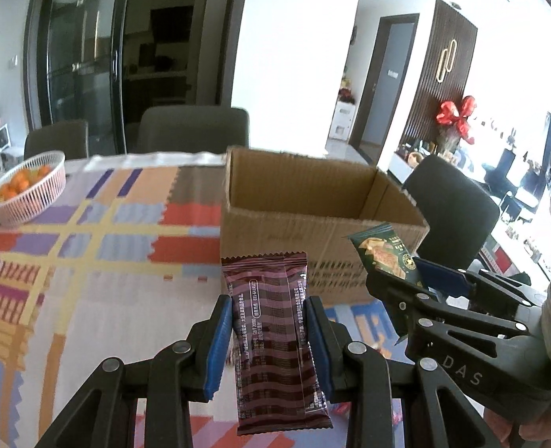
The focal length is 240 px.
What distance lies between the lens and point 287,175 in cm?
34.3

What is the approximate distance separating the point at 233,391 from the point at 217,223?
11.05 inches

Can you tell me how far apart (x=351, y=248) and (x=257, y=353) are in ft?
0.555

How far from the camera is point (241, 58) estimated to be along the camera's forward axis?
1.075m

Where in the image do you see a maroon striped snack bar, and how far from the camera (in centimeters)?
[275,351], 10.3 centimeters

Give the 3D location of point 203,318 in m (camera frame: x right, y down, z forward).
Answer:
(-0.088, 0.116, 0.274)

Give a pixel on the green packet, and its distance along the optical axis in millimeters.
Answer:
(384,252), 162 millimeters

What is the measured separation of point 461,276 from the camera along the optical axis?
13.2 centimetres

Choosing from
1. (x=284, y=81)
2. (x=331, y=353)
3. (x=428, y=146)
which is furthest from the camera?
(x=428, y=146)

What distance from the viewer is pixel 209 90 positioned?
1.308 metres

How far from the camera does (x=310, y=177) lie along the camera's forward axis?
348 millimetres

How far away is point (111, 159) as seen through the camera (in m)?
0.571

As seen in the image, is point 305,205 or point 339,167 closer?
point 339,167

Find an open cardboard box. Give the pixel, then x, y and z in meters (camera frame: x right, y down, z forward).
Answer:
(310, 224), at (0.032, 0.000, 0.217)

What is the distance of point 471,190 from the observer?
0.594 meters

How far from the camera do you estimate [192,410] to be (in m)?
0.185

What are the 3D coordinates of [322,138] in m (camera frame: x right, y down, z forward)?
(0.292, -0.538, 1.448)

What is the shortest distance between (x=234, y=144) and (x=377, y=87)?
10.550 ft

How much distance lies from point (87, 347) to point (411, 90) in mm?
2864

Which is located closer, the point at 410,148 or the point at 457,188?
the point at 457,188

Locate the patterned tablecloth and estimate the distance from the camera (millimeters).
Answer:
(73, 272), 276 millimeters
